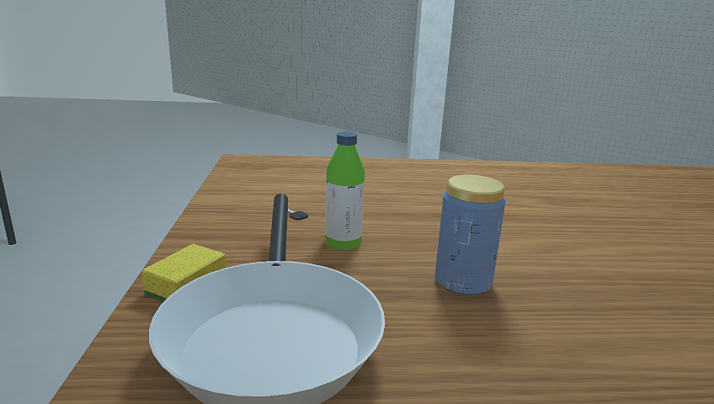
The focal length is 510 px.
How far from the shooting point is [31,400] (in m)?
1.325

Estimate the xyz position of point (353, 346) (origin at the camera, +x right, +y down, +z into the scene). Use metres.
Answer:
(-0.004, 0.158, 0.562)

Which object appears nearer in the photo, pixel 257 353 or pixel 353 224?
pixel 257 353

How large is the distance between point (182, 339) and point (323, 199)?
47.3 centimetres

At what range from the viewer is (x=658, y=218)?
0.962 metres

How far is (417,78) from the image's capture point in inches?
99.87

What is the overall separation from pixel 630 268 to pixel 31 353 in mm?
1577

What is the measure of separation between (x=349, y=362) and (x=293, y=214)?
1.334 feet

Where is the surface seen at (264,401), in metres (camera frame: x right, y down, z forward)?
(-0.079, 0.171, 0.439)

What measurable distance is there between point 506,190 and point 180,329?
0.740m

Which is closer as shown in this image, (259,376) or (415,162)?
(259,376)

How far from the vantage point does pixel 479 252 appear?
25.57 inches

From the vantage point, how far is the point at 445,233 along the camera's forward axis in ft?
2.176

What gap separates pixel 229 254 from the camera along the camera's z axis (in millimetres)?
758

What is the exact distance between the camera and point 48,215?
7.917ft

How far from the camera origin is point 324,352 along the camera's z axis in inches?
21.67

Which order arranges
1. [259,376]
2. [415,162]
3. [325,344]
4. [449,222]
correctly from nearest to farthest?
[259,376], [325,344], [449,222], [415,162]
